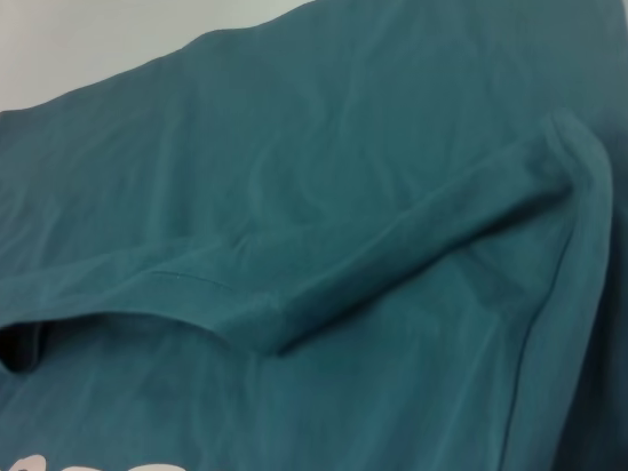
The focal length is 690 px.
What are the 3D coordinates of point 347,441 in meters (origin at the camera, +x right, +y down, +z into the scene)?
(0.013, 0.079, 0.267)

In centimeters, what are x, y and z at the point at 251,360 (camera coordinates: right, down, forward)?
(-2.9, 5.7, 31.8)

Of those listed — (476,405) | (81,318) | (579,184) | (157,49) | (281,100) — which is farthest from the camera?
(157,49)

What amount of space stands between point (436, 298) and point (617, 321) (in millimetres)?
71

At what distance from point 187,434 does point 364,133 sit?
0.188m

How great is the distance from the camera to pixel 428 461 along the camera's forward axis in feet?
0.803

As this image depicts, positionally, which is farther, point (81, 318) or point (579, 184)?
point (81, 318)

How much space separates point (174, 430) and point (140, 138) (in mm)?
262

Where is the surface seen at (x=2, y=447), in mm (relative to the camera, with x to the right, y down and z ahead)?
(-158, 108, 359)

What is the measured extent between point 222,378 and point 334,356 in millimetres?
58

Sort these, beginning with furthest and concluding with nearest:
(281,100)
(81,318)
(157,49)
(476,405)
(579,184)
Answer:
(157,49) → (281,100) → (81,318) → (579,184) → (476,405)

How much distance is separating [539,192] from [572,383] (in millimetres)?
95

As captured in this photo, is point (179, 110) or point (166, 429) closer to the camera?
point (166, 429)

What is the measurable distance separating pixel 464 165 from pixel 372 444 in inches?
5.74

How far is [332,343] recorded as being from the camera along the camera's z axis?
0.986 feet

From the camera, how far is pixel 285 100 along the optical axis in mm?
454

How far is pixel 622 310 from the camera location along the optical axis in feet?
0.819

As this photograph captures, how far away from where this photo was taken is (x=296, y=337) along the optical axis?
0.313 metres

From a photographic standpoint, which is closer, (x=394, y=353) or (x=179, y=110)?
(x=394, y=353)

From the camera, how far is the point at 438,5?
44.3 cm

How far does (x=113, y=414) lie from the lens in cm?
33.7

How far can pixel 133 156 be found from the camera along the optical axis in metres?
0.501

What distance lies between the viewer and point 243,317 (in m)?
0.338
